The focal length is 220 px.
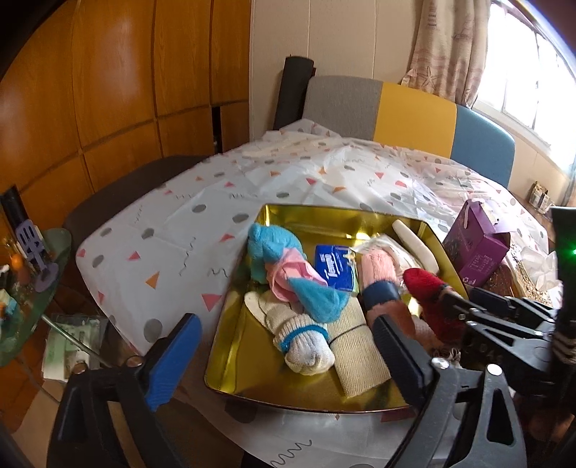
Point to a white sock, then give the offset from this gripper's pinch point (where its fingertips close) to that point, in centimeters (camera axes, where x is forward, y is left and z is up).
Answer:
(306, 346), offset (3.7, -1.7, -4.2)

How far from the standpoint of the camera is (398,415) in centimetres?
15.3

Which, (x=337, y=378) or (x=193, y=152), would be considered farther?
(x=193, y=152)

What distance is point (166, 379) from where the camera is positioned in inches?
2.68

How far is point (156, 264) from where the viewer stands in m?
0.30

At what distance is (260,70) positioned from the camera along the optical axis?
1.10 metres

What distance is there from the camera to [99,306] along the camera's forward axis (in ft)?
0.84

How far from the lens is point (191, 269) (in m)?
0.30

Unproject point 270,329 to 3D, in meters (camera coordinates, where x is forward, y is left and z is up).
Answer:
(0.206, 0.015, -0.075)

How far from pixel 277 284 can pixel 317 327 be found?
2.18 inches

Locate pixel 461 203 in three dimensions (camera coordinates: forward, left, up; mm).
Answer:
(539, -572, 158)

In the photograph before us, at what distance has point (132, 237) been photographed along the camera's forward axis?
353 mm

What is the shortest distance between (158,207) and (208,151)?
85.5 centimetres

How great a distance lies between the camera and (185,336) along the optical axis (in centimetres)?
9.2

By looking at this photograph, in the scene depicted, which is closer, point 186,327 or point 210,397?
point 186,327

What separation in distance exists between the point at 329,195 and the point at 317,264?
0.23 meters

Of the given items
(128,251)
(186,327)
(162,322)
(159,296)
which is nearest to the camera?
(186,327)

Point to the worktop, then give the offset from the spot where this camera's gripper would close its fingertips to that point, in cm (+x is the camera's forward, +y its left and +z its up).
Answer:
(252,180), offset (37.4, 7.9, 20.5)

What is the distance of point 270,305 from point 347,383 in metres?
0.11

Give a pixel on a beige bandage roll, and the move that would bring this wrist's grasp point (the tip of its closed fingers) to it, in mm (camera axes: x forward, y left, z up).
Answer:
[356,346], offset (59, -68, -55)
